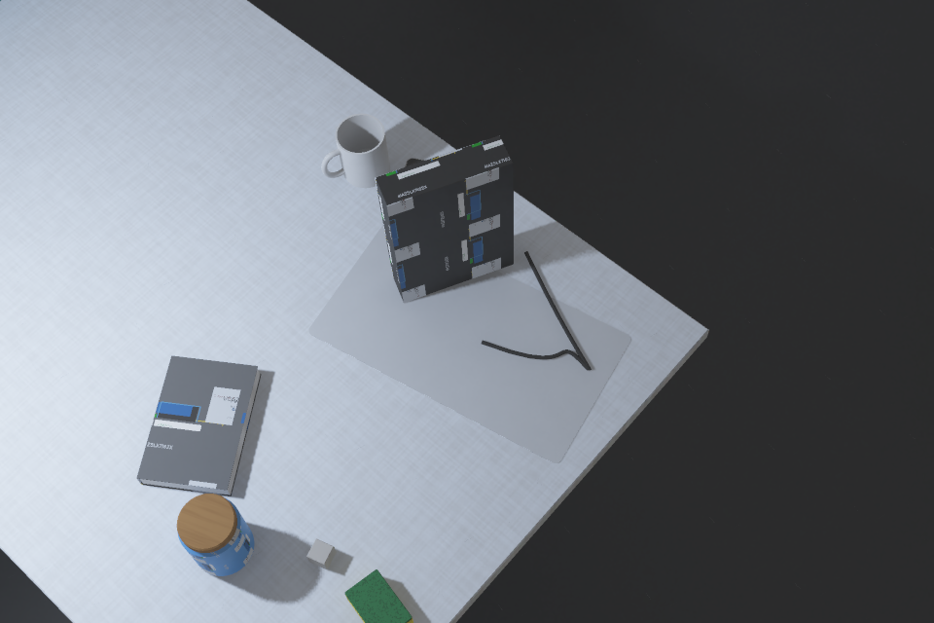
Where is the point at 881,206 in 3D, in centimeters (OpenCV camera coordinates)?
(101.0, -25.5, 297.0)

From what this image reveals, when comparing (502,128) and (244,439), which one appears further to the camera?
(502,128)

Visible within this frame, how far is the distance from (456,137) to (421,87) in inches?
7.39

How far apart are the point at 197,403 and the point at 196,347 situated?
115 mm

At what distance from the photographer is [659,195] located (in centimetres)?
300.9

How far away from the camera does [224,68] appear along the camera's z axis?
7.149 ft

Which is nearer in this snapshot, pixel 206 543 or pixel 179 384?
pixel 206 543

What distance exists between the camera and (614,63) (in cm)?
320.2

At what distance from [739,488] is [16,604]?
1.570 m

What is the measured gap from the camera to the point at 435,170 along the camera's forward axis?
1715mm

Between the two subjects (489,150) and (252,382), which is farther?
(252,382)

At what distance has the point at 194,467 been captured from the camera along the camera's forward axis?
179.8 cm

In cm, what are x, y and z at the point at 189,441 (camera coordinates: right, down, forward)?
(-41.4, 19.3, 181.8)

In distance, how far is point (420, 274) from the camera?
1.888 m

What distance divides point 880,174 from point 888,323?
0.414 m

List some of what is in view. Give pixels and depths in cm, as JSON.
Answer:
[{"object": "book", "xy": [199, 425], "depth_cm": 182.9}, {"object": "box", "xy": [449, 218], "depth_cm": 177.8}]

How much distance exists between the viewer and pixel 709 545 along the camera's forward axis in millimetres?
2597

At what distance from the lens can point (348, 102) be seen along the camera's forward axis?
2.134 m
